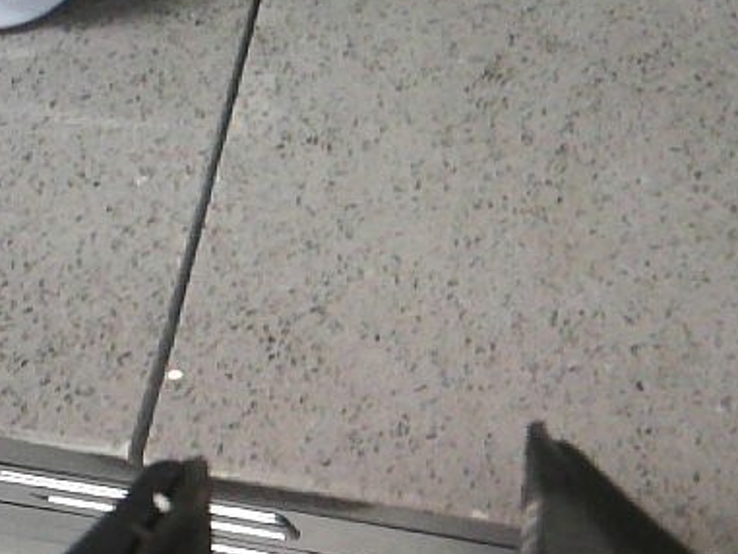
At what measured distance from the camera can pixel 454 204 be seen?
0.970ft

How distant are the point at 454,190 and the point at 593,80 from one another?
6.0cm

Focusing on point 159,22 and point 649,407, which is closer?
point 649,407

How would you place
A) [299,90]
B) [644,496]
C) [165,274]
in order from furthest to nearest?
1. [299,90]
2. [165,274]
3. [644,496]

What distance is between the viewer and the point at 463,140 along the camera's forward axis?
0.997 ft

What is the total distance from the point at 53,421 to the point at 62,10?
147 mm

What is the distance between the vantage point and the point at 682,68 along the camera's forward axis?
31.0cm

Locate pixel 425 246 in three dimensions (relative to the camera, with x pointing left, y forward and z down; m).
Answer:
(-0.017, 0.291, -0.009)

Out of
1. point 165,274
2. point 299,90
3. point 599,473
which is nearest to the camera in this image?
point 599,473

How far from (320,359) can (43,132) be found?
122 mm

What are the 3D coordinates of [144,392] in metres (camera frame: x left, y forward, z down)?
(0.066, 0.277, 0.034)

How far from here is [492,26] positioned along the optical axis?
320 millimetres

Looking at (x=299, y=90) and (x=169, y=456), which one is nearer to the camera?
(x=169, y=456)

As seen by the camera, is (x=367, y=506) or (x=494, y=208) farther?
(x=494, y=208)

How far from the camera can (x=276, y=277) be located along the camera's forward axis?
0.948ft

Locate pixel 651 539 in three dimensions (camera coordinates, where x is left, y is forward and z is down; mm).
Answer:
(-26, 90, 24)

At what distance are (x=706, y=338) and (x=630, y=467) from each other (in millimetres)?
44

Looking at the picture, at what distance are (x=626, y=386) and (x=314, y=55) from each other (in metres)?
0.146

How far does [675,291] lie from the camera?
28.2cm

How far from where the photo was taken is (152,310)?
0.940ft

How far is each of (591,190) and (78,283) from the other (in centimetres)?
16.0

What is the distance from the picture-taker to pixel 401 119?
0.308 metres

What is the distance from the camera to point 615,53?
314mm
